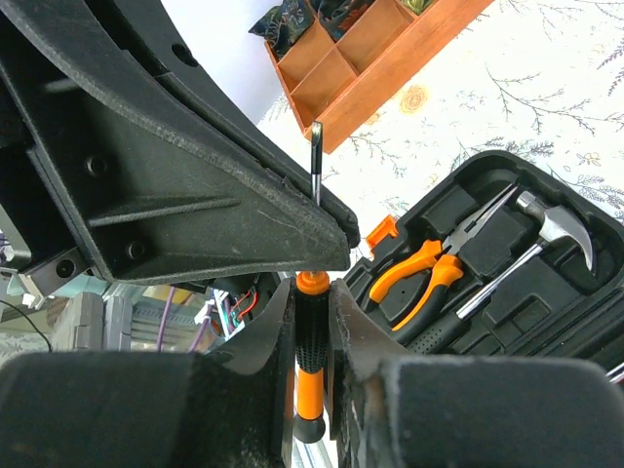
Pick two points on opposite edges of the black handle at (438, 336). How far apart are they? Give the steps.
Real size ≈ 1.9 cm
Edge pixels: (430, 326), (447, 346)
Size in the image = √((447 − 430)² + (346 − 326)²) = 26 px
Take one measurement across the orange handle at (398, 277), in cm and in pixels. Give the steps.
Real size ≈ 7.7 cm
Edge pixels: (371, 299), (441, 244)
Size in the image = √((441 − 371)² + (299 − 244)²) = 89 px
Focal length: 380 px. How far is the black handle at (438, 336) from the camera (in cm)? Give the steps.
Depth = focal length × real size ÷ size in the image = 380 × 1.9 ÷ 26 = 27.8 cm
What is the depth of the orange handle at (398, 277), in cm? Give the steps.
Depth = focal length × real size ÷ size in the image = 380 × 7.7 ÷ 89 = 32.9 cm
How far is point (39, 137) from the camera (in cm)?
10.2
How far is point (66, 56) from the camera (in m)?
0.090
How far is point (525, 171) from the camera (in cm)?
27.8
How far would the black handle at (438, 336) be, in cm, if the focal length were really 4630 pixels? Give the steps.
Depth = focal length × real size ÷ size in the image = 4630 × 1.9 ÷ 26 = 338.3 cm
